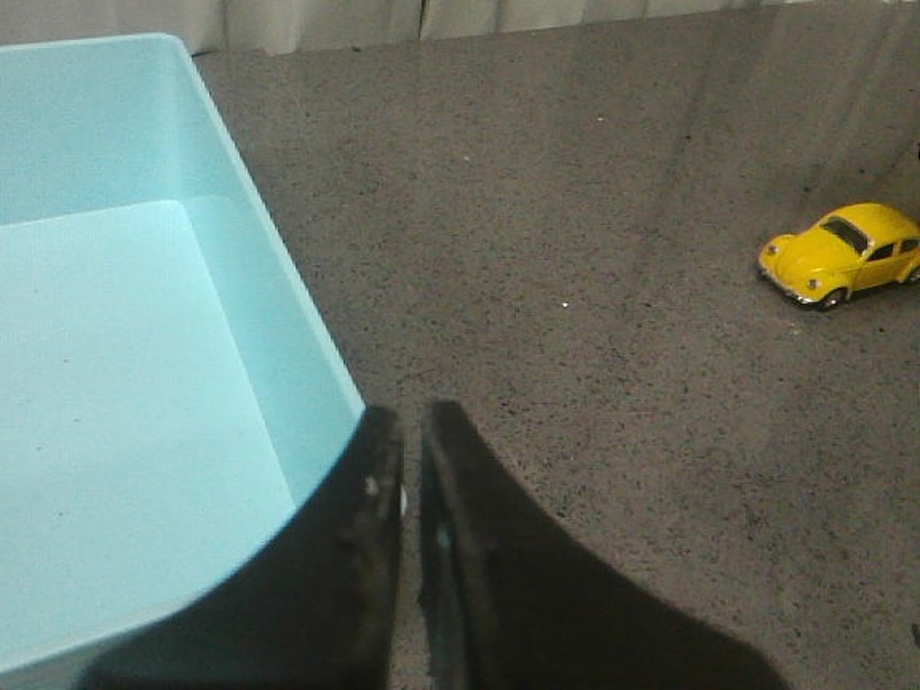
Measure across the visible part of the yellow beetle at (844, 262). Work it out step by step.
Physical size ≈ 4.9 cm
Edge pixels: (829, 213), (853, 291)
Apparent size = √((853 − 829)² + (291 − 213)²) = 82 px
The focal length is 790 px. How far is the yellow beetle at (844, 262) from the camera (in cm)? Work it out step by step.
Depth = focal length × physical size ÷ apparent size = 790 × 4.9 ÷ 82 = 47.2 cm
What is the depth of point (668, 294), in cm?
45.1
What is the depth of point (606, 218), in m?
0.508
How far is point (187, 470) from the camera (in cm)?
33.1
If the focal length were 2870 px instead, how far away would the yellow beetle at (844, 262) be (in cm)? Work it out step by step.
Depth = focal length × physical size ÷ apparent size = 2870 × 4.9 ÷ 82 = 171.5 cm
